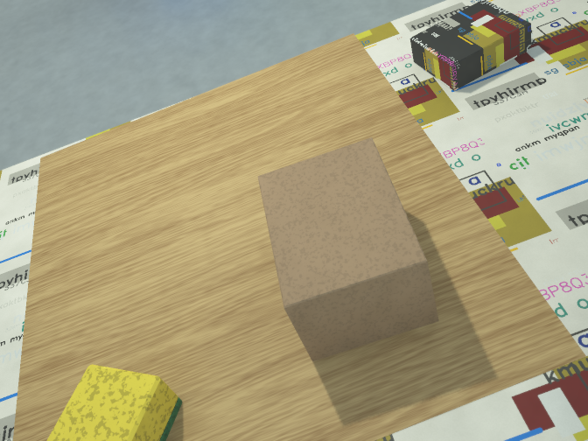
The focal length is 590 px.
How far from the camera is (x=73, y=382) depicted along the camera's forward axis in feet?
1.454

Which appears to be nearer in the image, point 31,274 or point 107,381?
point 107,381

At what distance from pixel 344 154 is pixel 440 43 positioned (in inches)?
7.86

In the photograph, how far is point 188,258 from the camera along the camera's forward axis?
1.625 feet

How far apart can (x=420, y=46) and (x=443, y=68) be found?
1.44 inches

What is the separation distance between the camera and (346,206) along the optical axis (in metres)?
0.389

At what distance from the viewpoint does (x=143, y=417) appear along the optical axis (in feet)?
1.201

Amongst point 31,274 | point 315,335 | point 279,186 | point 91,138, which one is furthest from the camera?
point 91,138

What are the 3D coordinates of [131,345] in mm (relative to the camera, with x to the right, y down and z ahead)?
(-123, 95, 451)

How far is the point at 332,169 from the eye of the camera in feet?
1.368

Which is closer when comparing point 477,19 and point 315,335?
point 315,335

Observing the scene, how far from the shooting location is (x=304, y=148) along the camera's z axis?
1.799 ft

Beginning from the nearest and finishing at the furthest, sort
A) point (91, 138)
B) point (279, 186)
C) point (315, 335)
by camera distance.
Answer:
point (315, 335) → point (279, 186) → point (91, 138)

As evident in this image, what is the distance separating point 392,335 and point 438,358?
3.4cm

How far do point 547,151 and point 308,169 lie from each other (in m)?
0.195

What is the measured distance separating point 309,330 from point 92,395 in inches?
5.81

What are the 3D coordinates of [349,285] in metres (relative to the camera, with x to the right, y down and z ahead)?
(0.033, 0.038, 0.346)

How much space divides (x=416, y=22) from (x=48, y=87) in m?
2.277

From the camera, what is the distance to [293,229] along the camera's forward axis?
0.389 meters

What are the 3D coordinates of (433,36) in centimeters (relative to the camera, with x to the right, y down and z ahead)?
(13.4, -17.6, 55.9)

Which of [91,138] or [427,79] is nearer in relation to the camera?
[427,79]

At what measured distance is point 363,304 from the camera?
361 millimetres

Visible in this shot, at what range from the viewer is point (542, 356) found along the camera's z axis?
1.161 feet
